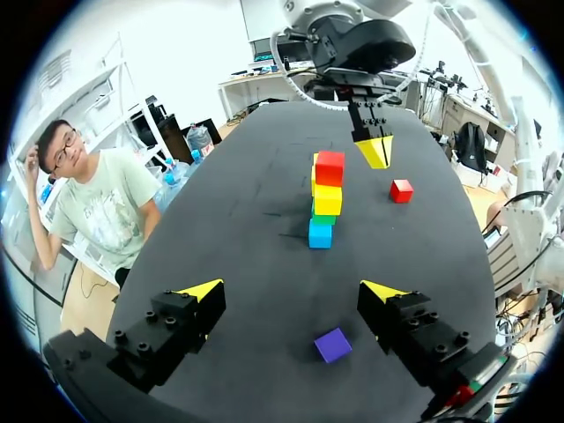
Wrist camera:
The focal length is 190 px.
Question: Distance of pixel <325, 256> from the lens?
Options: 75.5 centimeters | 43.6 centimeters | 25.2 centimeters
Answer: 25.2 centimeters

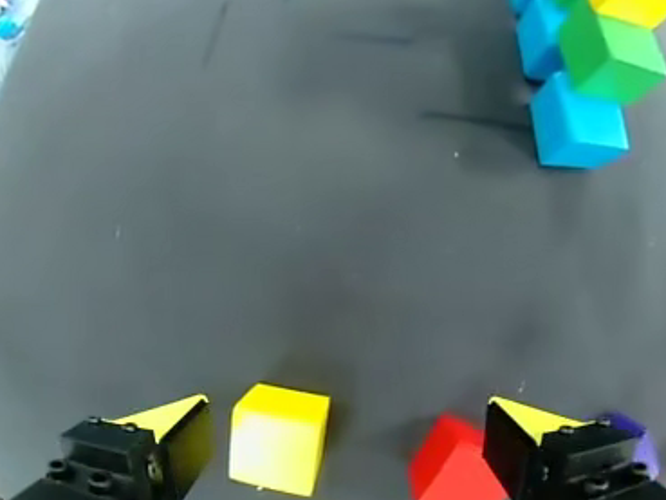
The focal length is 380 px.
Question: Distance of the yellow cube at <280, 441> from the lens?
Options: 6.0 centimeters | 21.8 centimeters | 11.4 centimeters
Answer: 11.4 centimeters

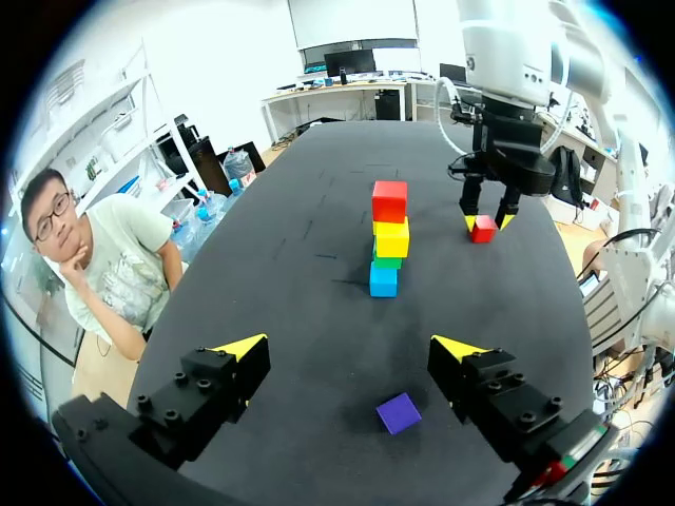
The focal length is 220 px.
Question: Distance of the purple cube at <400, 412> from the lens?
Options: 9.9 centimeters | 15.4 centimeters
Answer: 15.4 centimeters

